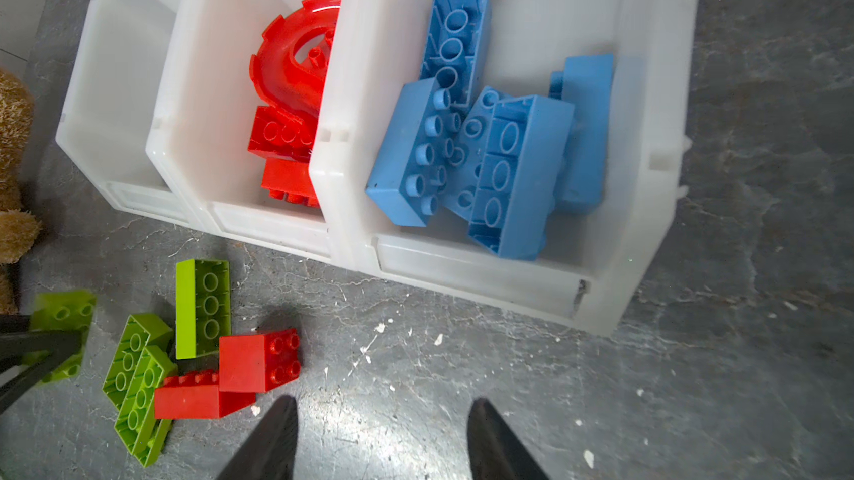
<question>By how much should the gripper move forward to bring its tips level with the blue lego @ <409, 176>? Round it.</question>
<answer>approximately 8 centimetres</answer>
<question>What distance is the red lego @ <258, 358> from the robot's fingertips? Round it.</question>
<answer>approximately 14 centimetres</answer>
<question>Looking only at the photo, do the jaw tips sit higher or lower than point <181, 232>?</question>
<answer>lower</answer>
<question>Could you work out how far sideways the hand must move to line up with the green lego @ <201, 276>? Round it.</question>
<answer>14 centimetres left</answer>
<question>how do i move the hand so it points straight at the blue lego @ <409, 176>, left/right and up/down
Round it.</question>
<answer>1 centimetre right and 4 centimetres up</answer>
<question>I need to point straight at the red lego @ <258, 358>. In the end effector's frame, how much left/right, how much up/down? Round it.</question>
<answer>8 centimetres left and 7 centimetres down</answer>
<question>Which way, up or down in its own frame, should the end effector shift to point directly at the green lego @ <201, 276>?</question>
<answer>down</answer>
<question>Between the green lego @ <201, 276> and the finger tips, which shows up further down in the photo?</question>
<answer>the finger tips</answer>
